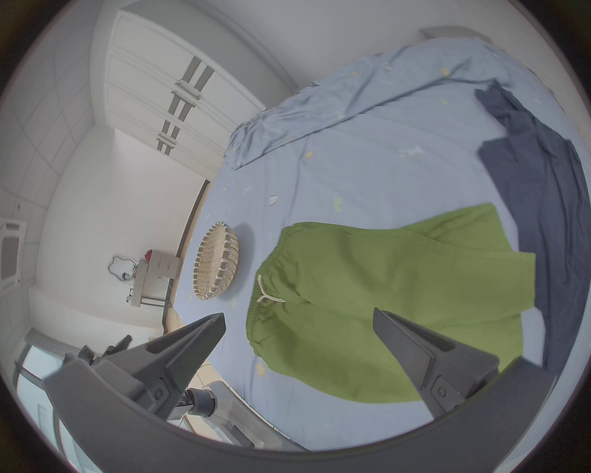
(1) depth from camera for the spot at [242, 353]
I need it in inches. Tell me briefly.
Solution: 14.6 in.
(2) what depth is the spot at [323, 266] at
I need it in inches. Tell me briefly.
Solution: 10.5 in.
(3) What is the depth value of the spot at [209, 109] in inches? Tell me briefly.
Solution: Maybe 38.1 in.
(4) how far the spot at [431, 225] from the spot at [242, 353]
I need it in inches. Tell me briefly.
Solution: Around 20.7 in, point to point.
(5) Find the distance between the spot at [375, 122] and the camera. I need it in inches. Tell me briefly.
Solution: Around 13.9 in.
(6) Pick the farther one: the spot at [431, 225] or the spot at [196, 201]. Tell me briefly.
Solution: The spot at [196, 201], by depth.
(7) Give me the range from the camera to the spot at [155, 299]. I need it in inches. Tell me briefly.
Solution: Around 92.7 in.
